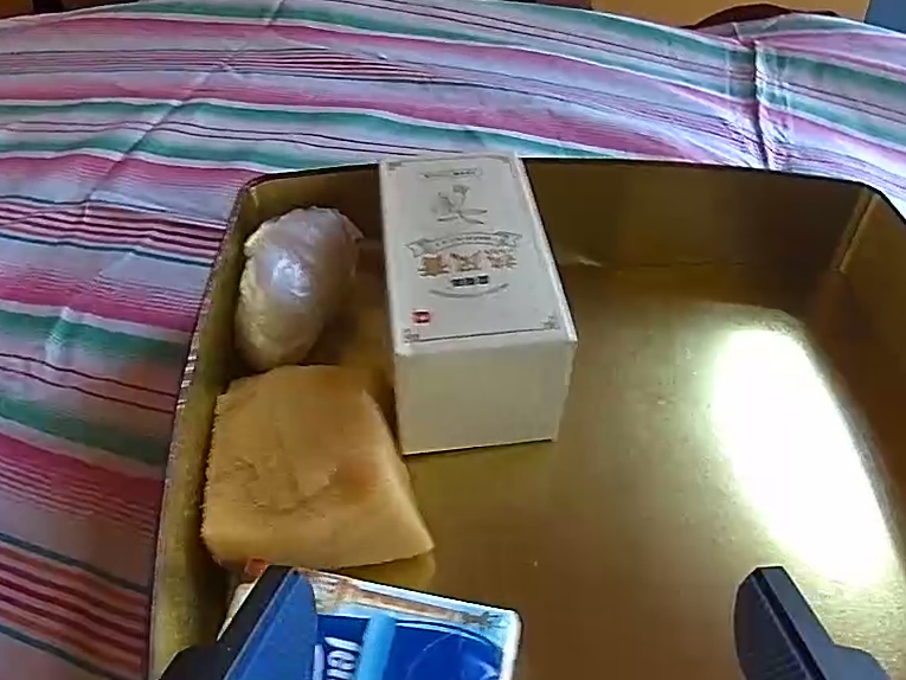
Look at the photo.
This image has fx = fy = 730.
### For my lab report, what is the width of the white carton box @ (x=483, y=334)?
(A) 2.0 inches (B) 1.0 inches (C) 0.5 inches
A

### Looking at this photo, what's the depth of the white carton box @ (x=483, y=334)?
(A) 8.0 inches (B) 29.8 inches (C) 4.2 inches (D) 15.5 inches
A

